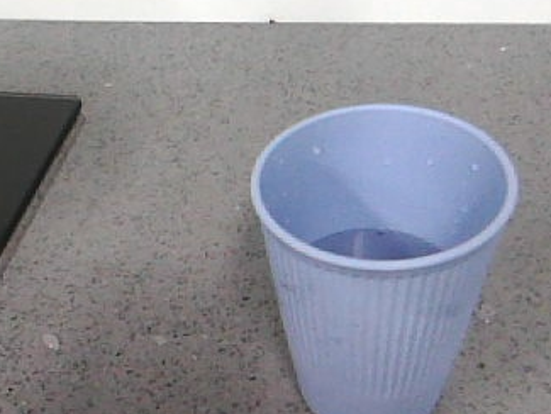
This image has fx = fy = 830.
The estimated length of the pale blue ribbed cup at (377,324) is 114mm.
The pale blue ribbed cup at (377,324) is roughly 75mm across.
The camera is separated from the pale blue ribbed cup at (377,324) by 257mm.
